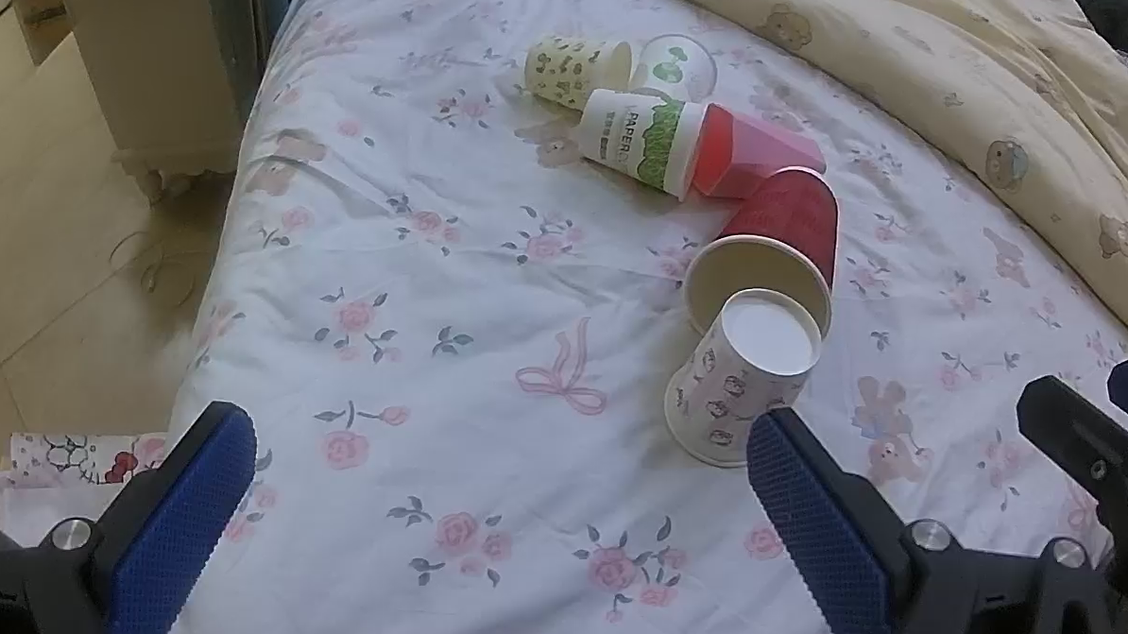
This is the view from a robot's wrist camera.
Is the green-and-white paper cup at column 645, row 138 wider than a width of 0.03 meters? yes
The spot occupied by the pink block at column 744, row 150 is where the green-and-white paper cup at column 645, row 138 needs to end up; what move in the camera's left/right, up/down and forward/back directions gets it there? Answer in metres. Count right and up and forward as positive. [+0.072, -0.006, -0.002]
